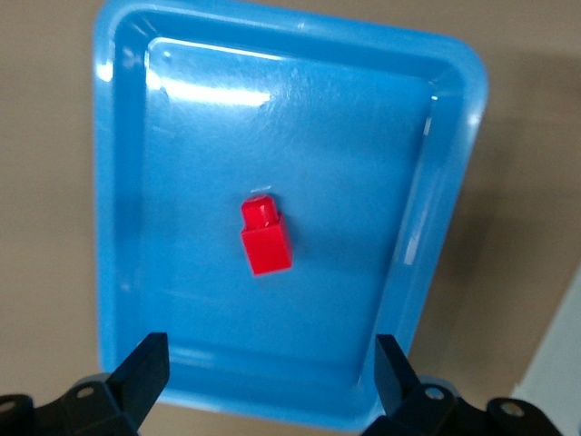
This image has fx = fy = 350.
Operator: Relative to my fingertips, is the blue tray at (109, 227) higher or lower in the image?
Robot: higher
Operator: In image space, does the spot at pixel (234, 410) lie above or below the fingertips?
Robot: below
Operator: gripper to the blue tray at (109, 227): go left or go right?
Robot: left
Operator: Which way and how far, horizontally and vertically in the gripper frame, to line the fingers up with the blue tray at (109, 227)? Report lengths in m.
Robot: 0.130 m to the left, 0.049 m up
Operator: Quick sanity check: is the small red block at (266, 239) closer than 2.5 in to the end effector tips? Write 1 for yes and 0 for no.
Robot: 0
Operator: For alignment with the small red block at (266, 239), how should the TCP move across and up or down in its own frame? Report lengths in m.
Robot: 0.010 m to the left, 0.041 m up
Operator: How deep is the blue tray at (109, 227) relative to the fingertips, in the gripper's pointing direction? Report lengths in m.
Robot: 0.107 m
